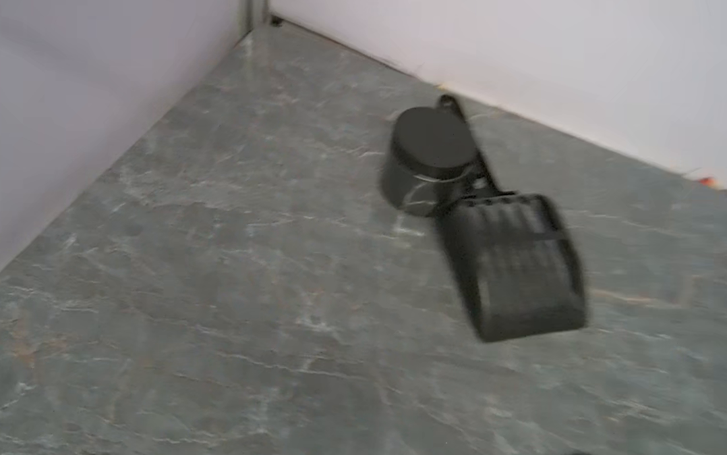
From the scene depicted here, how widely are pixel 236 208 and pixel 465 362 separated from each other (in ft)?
0.669

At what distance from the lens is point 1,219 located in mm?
306

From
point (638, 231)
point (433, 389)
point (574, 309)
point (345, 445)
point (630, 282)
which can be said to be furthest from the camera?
point (638, 231)

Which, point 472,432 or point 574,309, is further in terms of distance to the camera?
point 574,309

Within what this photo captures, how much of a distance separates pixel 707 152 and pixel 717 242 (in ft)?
0.347

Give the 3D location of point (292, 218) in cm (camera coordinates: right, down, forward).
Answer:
(-5.9, -0.7, 36.4)

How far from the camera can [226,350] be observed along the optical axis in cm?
29.2

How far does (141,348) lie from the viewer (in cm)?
28.3

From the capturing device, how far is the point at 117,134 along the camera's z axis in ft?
1.260

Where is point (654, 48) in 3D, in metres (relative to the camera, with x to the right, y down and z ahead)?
(0.272, -0.158, 0.448)

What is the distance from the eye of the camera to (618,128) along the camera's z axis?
1.650ft

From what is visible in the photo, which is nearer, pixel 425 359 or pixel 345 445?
pixel 345 445

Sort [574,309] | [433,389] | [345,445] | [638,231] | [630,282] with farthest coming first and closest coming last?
[638,231]
[630,282]
[574,309]
[433,389]
[345,445]

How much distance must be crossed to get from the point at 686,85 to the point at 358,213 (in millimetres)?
344

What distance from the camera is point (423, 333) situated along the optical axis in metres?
0.326

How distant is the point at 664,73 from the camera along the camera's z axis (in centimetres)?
45.9

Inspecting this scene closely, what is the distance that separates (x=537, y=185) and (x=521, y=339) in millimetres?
159

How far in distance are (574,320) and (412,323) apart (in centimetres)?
12.2

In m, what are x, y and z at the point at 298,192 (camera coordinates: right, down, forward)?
(-0.056, -0.028, 0.382)

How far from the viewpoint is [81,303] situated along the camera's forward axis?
0.960 feet

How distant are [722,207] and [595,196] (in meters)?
0.132

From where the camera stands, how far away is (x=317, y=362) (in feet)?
0.980

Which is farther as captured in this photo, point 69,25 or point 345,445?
point 69,25
